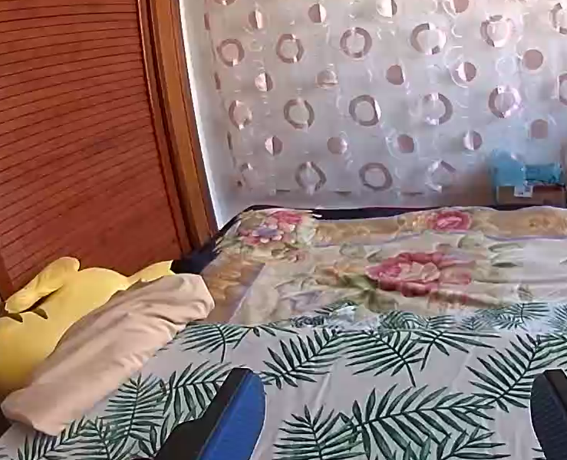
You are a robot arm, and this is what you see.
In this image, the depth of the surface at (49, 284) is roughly 2.8 feet.
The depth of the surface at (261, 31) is 6.8 feet.
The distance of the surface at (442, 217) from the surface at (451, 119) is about 2.3 feet.
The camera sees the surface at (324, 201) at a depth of 7.4 feet.
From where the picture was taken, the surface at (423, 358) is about 1.4 feet away.
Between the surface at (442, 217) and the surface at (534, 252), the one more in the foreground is the surface at (534, 252).
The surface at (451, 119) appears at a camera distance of 6.3 feet.
